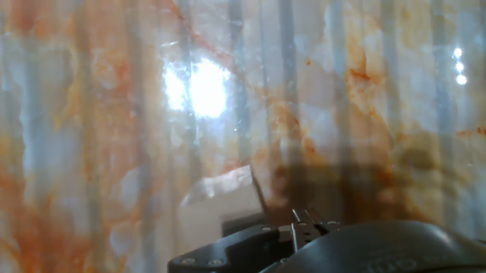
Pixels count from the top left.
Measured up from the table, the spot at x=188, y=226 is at 6.1 cm.
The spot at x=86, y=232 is 0.0 cm above the table.
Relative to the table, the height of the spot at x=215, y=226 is 6.2 cm.
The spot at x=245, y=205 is 6.1 cm above the table.
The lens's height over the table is 30.8 cm.
